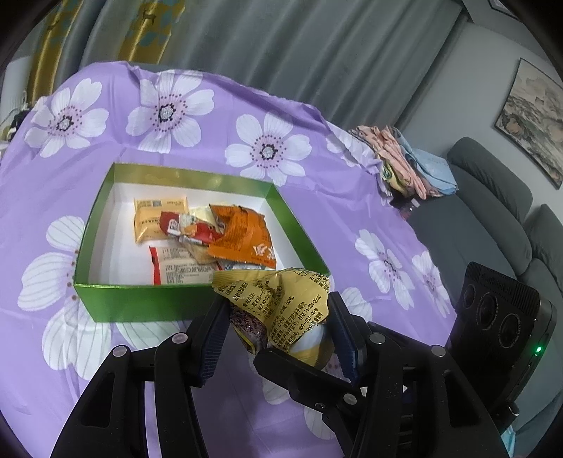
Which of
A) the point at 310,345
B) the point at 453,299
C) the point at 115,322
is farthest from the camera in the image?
the point at 453,299

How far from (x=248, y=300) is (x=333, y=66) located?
47.70 inches

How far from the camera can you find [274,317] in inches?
3.85

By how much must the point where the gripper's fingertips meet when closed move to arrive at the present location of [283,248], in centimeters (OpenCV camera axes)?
(0.7, -2.3, 20.6)

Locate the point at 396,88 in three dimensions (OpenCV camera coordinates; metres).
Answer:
(0.739, -0.963, 0.979)

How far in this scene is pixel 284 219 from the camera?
0.338 meters

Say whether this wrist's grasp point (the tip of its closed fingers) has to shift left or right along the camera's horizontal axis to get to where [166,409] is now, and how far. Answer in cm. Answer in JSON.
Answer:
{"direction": "left", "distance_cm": 3.2}

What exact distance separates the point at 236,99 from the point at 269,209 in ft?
1.119

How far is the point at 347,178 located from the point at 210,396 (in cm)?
64.2

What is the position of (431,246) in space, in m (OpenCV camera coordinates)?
(0.576, 0.024, 0.677)

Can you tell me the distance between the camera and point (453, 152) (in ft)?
2.715

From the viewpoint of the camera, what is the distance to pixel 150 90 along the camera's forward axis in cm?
34.5

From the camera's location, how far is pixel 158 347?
6.7 centimetres

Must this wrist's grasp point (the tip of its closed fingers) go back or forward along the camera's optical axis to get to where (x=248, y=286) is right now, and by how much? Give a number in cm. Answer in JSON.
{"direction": "back", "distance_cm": 2.7}

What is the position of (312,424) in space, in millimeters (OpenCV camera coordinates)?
(35, 195, 167)

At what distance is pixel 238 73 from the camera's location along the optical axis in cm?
73.0

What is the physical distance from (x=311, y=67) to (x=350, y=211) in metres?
0.776

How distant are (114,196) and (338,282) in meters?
0.396

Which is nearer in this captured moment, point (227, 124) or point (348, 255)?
point (348, 255)

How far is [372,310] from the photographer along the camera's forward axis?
348mm

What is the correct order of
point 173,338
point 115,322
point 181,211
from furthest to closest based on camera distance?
point 181,211 > point 115,322 > point 173,338

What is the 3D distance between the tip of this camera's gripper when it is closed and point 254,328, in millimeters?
31

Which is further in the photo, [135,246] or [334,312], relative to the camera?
[135,246]

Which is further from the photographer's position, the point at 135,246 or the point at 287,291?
the point at 135,246

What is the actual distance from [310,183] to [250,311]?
1.750 feet

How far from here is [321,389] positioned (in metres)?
0.079

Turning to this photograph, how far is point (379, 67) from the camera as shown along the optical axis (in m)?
0.856
